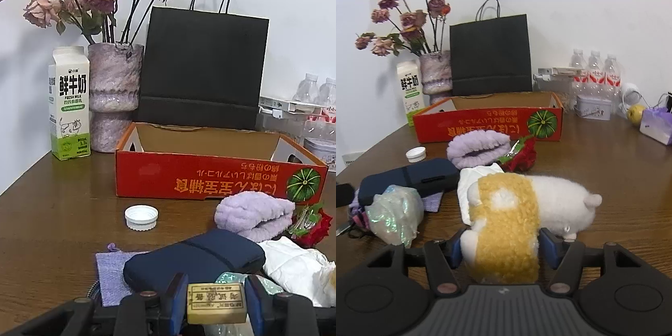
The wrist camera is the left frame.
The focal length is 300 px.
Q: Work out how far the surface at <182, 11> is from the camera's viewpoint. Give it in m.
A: Roughly 0.575 m.
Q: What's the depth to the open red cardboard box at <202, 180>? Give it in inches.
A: 16.9 in, roughly.
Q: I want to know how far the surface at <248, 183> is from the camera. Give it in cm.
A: About 43.2 cm from the camera.
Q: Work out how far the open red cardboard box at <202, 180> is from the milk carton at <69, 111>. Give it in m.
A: Approximately 0.320 m.
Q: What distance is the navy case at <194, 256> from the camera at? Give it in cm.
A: Around 24.0 cm.
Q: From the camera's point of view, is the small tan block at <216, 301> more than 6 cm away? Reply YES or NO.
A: YES
